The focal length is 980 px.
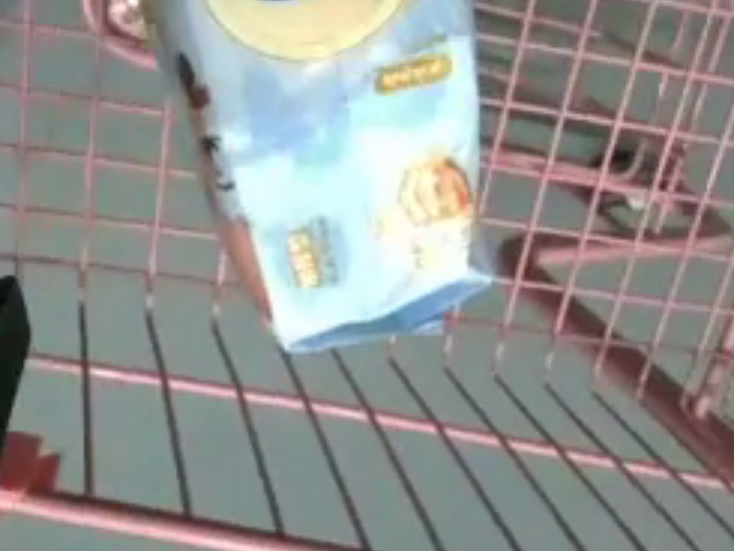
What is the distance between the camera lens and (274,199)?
25.8cm

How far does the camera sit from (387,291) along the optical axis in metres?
0.281

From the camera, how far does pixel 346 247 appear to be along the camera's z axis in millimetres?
270

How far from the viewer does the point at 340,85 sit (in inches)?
9.80

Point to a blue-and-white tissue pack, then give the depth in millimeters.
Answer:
(319, 73), 246 millimeters

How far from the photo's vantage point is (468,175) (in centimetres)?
27.1

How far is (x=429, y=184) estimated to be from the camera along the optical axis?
26.7 centimetres

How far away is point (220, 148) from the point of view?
0.820 feet
